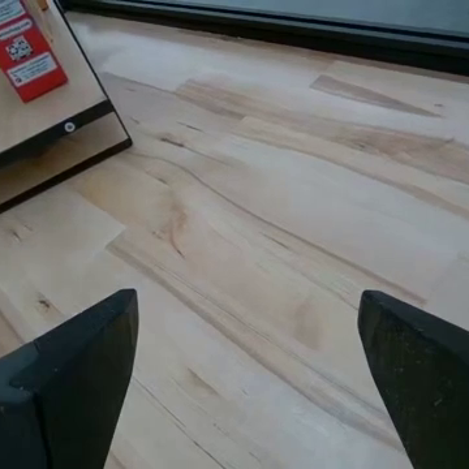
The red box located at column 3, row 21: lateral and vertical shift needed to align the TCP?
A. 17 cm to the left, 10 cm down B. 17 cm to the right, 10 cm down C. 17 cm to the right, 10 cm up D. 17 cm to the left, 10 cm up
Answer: D.
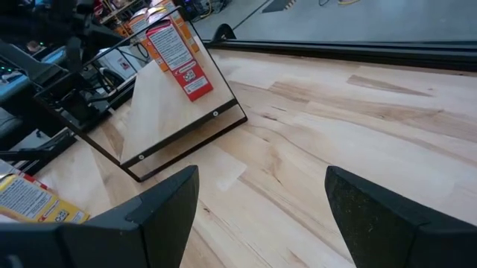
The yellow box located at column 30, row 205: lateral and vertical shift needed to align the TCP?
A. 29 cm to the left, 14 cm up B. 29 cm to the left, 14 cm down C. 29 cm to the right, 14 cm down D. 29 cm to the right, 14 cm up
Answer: B.
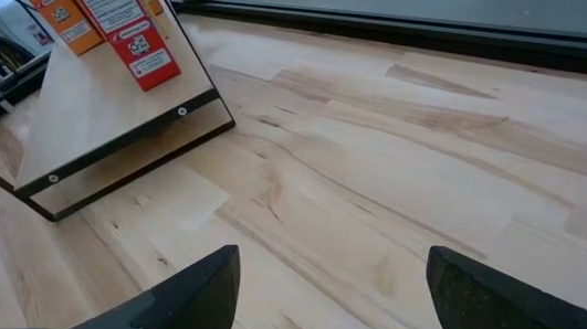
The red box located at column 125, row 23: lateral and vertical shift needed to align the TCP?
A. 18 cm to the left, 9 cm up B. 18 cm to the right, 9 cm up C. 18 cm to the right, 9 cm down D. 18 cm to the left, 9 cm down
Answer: A.
